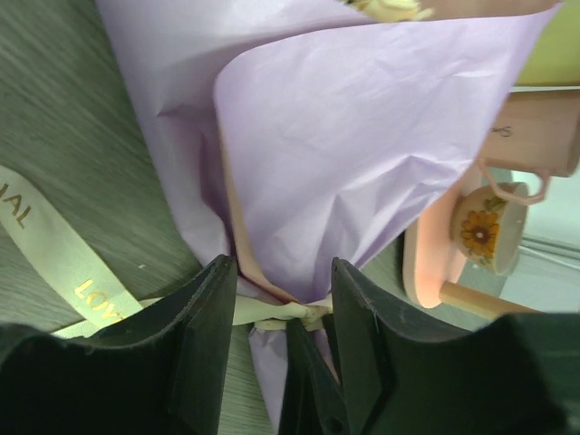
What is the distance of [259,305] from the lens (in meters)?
0.214

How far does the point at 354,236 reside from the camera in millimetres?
238

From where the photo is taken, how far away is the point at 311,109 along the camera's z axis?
169mm

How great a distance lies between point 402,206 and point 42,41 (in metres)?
0.218

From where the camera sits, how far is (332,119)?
0.177 metres

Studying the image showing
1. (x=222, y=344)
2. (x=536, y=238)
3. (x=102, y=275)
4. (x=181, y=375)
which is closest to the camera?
(x=181, y=375)

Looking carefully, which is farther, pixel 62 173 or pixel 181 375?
pixel 62 173

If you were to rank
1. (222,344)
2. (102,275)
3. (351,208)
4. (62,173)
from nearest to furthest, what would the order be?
(222,344)
(62,173)
(102,275)
(351,208)

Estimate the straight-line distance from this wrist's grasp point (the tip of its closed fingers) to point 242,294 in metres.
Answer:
0.070

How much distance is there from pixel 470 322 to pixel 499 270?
356mm

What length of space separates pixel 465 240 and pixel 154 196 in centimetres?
36.1

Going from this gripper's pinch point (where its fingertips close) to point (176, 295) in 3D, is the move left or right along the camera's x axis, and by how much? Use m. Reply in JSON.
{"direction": "left", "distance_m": 0.028}

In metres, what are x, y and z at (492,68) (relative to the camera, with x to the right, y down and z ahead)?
(0.109, -0.081, 0.190)

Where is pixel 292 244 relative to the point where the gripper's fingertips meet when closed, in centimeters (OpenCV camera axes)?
(0.4, -0.2, 8.4)

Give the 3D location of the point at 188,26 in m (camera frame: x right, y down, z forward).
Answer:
(-0.038, -0.072, 0.131)

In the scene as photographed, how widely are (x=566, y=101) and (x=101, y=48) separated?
1.211 ft

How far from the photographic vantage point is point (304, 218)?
22.4 centimetres

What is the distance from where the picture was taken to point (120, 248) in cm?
19.6

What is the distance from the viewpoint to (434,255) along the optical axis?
0.438 meters

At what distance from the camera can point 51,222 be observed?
0.557ft

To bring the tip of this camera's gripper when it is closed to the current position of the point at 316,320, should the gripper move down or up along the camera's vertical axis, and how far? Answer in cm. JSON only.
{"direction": "down", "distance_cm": 4.9}

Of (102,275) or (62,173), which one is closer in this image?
(62,173)

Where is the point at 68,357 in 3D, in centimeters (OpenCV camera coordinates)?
(-2.5, 1.5, 3.9)

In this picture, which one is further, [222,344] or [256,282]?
[256,282]

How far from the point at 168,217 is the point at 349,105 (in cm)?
12.2

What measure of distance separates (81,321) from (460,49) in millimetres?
241

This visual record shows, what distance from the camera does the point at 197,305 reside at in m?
0.090
